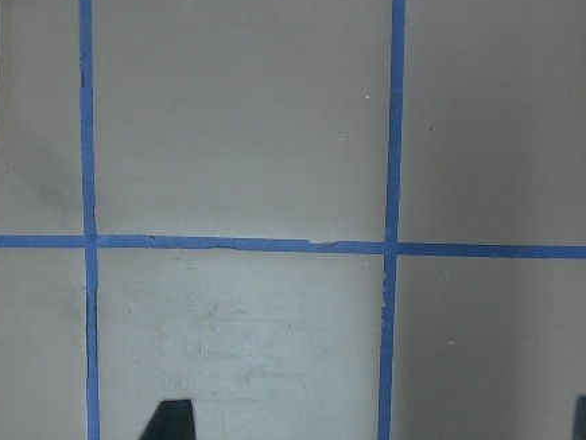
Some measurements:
### Is the separation between point (451,45) and the camera under 90 cm?
[1] Yes
[2] No
1

### What's the 3D distance point (330,380) to point (45,374)?
[1] 34.7 cm
[2] 23.6 cm
2

### What's the range from the camera to point (503,78)?
[1] 46.8 cm
[2] 81.3 cm
1

### What's the depth to point (45,374)?
[1] 5.4 cm
[2] 24.7 cm
[3] 11.6 cm
[4] 52.8 cm
4

